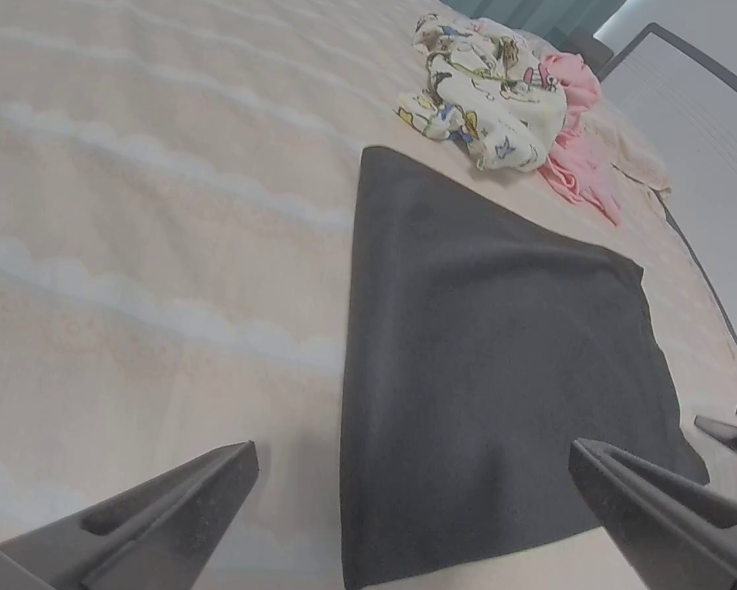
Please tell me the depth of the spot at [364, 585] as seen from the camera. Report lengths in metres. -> The spot at [364, 585] sits about 0.10 metres away.
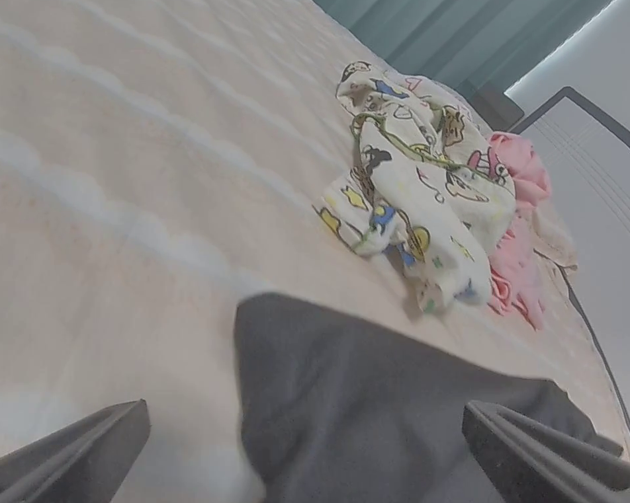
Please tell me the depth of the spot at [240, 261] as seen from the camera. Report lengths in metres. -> The spot at [240, 261] sits about 0.15 metres away.
